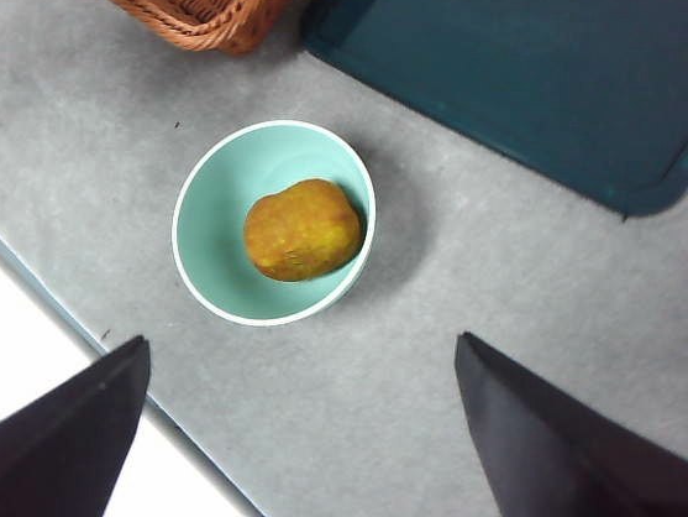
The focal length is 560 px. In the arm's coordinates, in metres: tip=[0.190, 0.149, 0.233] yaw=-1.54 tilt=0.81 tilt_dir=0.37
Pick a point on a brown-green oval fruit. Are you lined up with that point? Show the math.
Brown-green oval fruit: at (302, 231)
Going straight down, the gripper lands at: (425, 408)
Gap right in the image ≈ -0.051 m
Gap up in the image ≈ 0.087 m
Image right, in the arm's axes = (cos(yaw), sin(yaw)) = (cos(-1.54), sin(-1.54)) = (0.031, -1.000)
Image up, in the arm's axes = (-sin(yaw), cos(yaw)) = (1.000, 0.031)
Move = gap right × image right + gap up × image up = -0.051 × (0.031, -1.000) + 0.087 × (1.000, 0.031) = (0.085, 0.054) m
Target = tip + move = (0.190, 0.149) + (0.085, 0.054) = (0.275, 0.203) m
Distance to move = √(0.085² + 0.054²) = 0.101 m
Lined up (within 0.02 m)? 0.101 ≥ 0.02, so no
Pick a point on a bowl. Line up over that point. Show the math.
Bowl: at (266, 157)
Going straight down, the gripper lands at: (425, 408)
Gap right in the image ≈ -0.082 m
Gap up in the image ≈ 0.146 m
Image right, in the arm's axes = (cos(yaw), sin(yaw)) = (cos(-1.54), sin(-1.54)) = (0.031, -1.000)
Image up, in the arm's axes = (-sin(yaw), cos(yaw)) = (1.000, 0.031)
Move = gap right × image right + gap up × image up = -0.082 × (0.031, -1.000) + 0.146 × (1.000, 0.031) = (0.143, 0.087) m
Target = tip + move = (0.190, 0.149) + (0.143, 0.087) = (0.333, 0.236) m
Distance to move = √(0.143² + 0.087²) = 0.167 m
Already lined up (within 0.02 m)? 0.167 ≥ 0.02, so no
